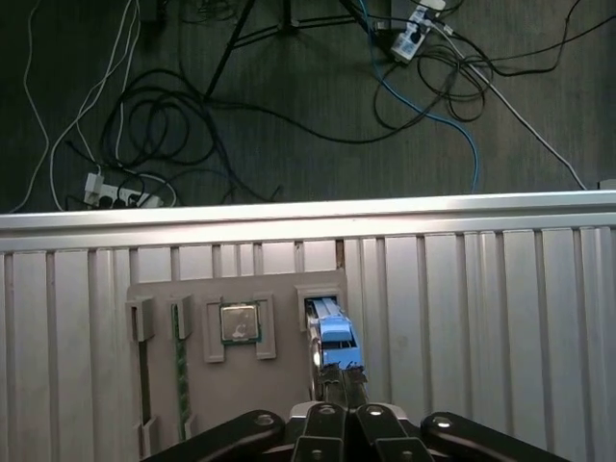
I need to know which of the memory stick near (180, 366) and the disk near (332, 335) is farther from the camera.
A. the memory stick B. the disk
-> A.
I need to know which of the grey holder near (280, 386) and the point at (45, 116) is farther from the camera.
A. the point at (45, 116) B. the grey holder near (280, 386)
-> A.
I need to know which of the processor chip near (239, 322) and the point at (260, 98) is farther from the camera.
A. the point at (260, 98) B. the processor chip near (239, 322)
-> A.
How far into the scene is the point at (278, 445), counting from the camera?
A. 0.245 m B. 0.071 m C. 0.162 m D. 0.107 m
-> D.
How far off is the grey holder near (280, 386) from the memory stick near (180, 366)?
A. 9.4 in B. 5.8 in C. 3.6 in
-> C.
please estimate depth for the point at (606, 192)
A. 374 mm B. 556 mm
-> A.
